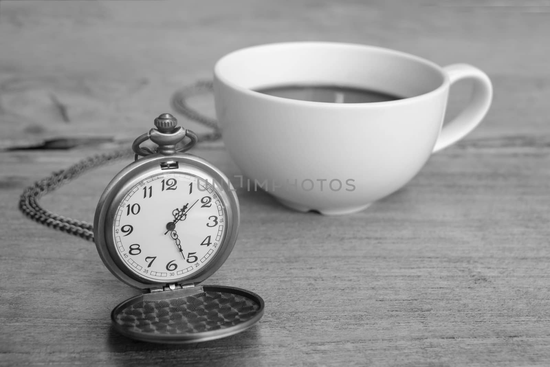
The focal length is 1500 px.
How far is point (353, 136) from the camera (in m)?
0.53
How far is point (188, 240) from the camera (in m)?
0.48
